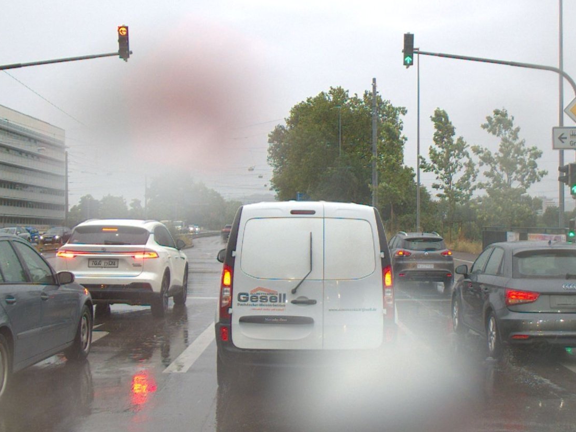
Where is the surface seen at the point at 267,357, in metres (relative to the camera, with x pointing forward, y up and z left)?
(7.55, -1.21, 0.18)

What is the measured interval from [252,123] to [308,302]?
5.31 ft

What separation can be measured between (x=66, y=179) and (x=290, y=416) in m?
7.98

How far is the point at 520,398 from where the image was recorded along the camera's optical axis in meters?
9.50

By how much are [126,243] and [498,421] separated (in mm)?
7221

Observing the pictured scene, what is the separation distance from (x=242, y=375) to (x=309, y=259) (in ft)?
3.84

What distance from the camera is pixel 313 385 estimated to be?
7504 millimetres

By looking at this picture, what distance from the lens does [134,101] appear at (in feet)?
47.3

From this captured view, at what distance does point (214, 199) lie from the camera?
766cm

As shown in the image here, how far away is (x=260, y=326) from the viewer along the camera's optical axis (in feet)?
24.9

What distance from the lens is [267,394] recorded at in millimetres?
7501

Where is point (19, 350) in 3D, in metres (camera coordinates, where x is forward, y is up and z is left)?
(7.65, -1.15, 2.39)

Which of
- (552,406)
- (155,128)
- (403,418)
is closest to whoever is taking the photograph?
(403,418)

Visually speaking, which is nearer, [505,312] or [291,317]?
[291,317]

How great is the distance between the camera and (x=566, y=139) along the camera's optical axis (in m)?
22.8

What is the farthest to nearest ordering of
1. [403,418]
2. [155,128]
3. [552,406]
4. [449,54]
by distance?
1. [449,54]
2. [155,128]
3. [552,406]
4. [403,418]

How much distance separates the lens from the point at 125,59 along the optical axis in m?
22.8

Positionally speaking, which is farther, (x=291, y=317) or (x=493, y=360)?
(x=493, y=360)

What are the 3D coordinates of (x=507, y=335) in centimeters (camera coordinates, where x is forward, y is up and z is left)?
(971, -133, -257)

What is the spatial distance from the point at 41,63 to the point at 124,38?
7.83ft

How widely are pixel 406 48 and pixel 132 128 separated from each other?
35.3 feet

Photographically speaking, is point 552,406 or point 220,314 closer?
point 220,314

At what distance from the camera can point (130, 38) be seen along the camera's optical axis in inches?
905
